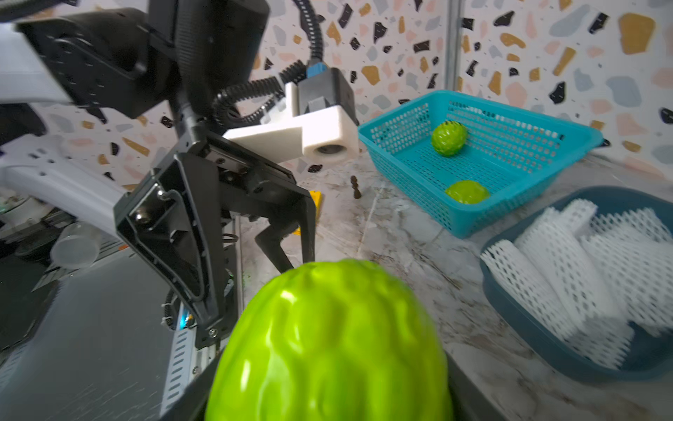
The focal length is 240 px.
The distance between the camera and point x=345, y=205 comes out to 54.1 cm.
From the lens, point x=111, y=25 is about 17.2 cm away.
From the viewpoint of this photo, point x=553, y=49 is 47.1 cm away.
In terms of distance to the camera, between point x=489, y=227 and point x=430, y=304 the larger belongs to point x=489, y=227.
The range from the camera to point x=194, y=230 is 11.9 cm.
Point x=569, y=169 has a depth from the camera of 44.4 cm.
The 3D distance between point x=194, y=230 and point x=345, y=205 comes to 43.4 cm.
